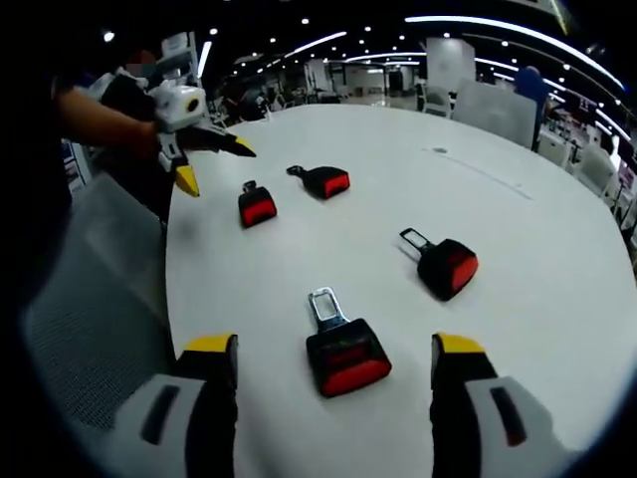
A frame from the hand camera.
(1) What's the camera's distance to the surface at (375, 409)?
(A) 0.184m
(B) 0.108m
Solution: B
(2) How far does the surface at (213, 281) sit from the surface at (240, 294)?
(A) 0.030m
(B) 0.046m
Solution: B
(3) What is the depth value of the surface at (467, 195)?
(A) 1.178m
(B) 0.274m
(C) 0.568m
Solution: B
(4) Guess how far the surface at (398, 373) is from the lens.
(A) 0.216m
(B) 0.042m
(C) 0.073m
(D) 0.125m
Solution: D
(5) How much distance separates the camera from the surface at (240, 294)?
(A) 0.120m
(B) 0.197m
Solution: B
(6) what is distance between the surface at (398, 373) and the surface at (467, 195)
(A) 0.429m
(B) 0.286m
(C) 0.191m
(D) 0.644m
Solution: B
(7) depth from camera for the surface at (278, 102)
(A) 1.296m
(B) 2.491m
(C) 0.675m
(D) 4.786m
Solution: D
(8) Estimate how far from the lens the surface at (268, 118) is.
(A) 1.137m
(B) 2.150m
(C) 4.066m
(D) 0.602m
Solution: A
